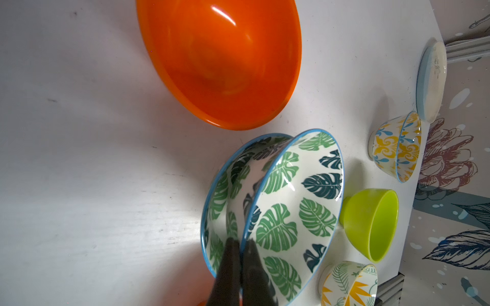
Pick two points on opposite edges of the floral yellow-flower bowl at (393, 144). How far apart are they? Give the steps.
Real span ≈ 9.4 cm
Opposite edges: (389, 174), (398, 117)
Span in the image = sqrt((398 - 389)^2 + (174 - 117)^2) = 58 px
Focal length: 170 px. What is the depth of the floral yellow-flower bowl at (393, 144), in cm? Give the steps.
Depth = focal length * real span / span in the image = 170 * 9.4 / 58 = 27.6 cm
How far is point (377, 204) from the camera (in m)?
0.25
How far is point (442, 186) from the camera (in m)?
0.56
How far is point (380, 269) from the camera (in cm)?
46.0
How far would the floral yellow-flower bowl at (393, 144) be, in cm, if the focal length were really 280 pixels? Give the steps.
Depth = focal length * real span / span in the image = 280 * 9.4 / 58 = 45.4 cm
